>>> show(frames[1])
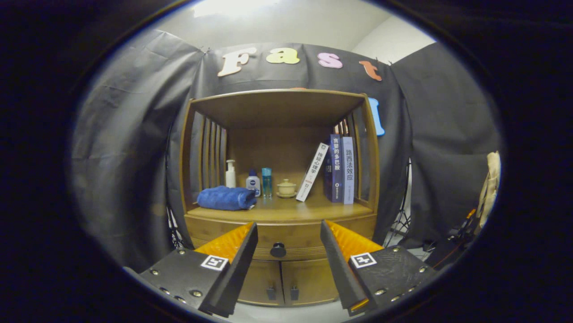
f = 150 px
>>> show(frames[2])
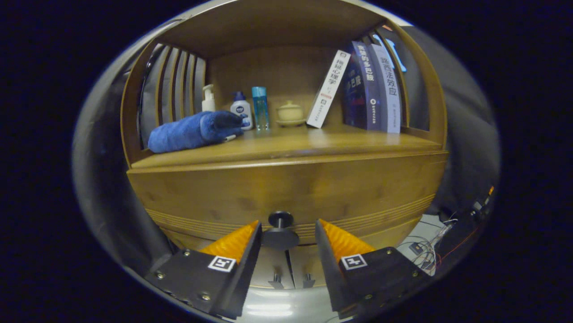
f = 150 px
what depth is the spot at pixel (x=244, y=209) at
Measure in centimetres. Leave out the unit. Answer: 15.2
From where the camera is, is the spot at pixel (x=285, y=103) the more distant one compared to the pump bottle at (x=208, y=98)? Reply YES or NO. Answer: YES
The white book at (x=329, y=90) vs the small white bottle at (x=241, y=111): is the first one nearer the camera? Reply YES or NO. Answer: YES
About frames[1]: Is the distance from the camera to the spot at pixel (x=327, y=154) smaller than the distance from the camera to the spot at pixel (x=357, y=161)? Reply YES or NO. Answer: NO
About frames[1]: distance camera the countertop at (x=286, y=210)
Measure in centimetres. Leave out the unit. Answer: 41.6
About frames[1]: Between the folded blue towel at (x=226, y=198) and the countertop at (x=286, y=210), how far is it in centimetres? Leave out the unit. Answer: 18.1
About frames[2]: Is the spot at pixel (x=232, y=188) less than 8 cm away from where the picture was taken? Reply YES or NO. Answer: NO
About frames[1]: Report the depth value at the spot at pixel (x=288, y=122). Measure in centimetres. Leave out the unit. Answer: 63.9
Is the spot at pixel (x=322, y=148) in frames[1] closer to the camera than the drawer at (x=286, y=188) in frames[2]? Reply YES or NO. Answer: NO
